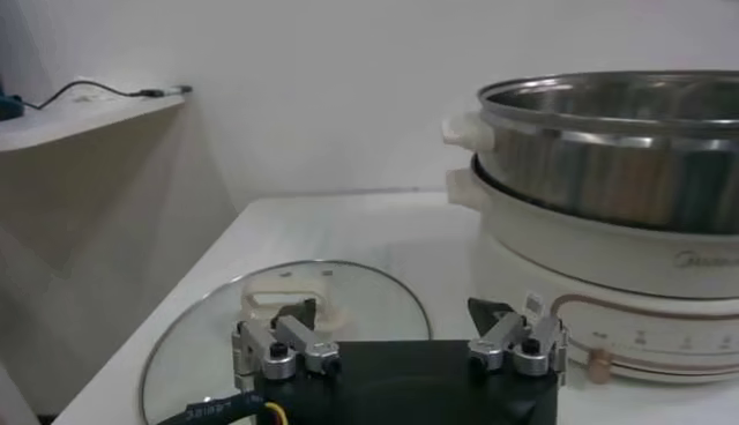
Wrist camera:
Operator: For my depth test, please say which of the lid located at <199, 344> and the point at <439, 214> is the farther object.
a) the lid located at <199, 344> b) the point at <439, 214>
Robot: b)
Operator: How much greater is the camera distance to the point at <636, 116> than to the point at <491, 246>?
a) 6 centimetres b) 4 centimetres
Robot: a)
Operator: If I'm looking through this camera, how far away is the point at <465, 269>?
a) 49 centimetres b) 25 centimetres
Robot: a)
